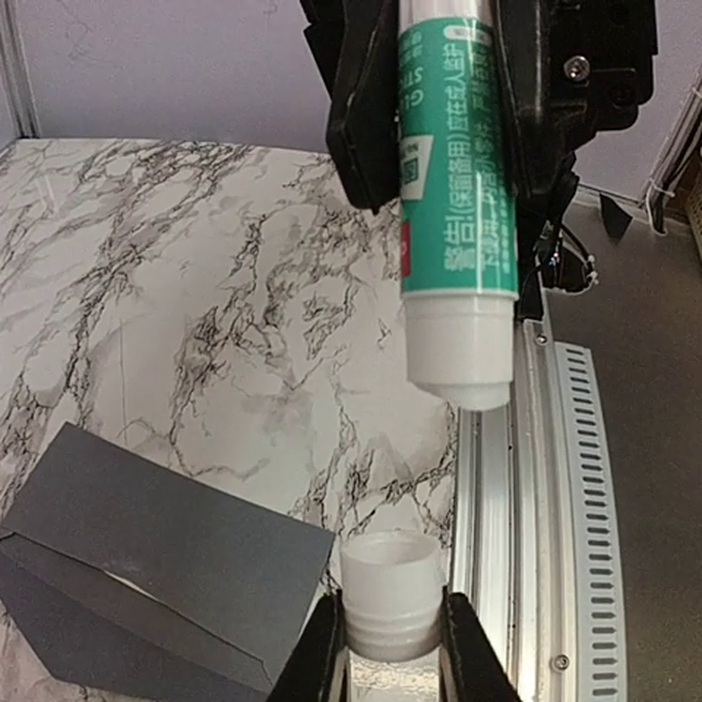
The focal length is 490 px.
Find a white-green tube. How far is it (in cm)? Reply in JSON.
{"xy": [459, 220], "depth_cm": 7.0}
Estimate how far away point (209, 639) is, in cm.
24.3
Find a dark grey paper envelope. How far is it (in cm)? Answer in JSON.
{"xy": [223, 571], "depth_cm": 27.1}
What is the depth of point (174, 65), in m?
0.567
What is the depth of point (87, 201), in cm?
48.7
